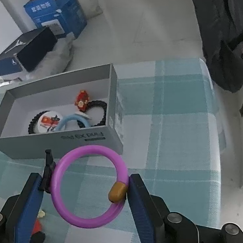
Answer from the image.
Would you say the tan bead located at column 117, row 192 or the small red charm located at column 82, row 98 is farther from the camera?
The small red charm

How much farther into the scene does the spot at column 62, row 35 lie than the spot at column 197, row 203? (in centimeters) A rough figure will do.
115 cm

Estimate, in the real 3D scene, the distance from the small red charm located at column 82, row 98 to the tan bead located at column 117, row 192. (in centimeters) A rough figure will do.
20 cm

What's the range from the camera to the spot at column 76, row 102? (in centimeters) A rough figure will do.
28 cm

Tell me the distance between the camera and the spot at column 241, row 38. (in centimeters) A rough figure will do.
31 cm

Find how much deeper the spot at column 110, row 15 is than the spot at column 238, row 104 in this image. (in centimeters) A rough figure will do.
77 cm

what is distance of the spot at column 139, row 13 to the camera
(in centimeters) A rough figure will do.
136 cm

Taking depth into account, what's the distance between the spot at column 139, row 13 and the spot at column 238, row 104? (in centimeters) A rough figure will do.
105 cm

